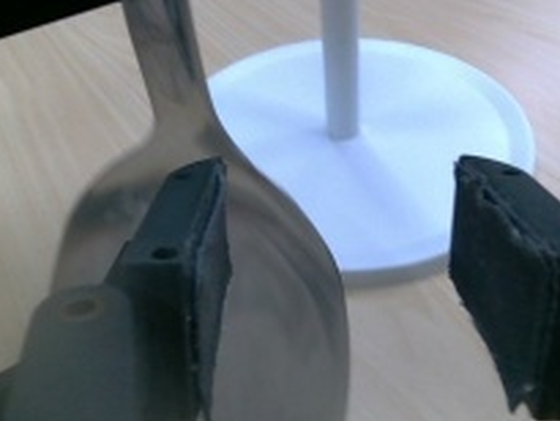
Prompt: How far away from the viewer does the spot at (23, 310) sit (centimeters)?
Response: 28.0 cm.

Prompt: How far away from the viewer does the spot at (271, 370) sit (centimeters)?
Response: Around 22.1 cm.

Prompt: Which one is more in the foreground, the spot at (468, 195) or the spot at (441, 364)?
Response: The spot at (468, 195).

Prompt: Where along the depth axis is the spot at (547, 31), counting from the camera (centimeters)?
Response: Maybe 41.6 cm.

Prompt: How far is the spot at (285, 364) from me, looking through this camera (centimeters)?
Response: It's 22.4 cm away.

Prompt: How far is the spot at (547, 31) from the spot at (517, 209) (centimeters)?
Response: Roughly 38.9 cm in a straight line.

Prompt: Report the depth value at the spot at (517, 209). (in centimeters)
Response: 8.5 cm.

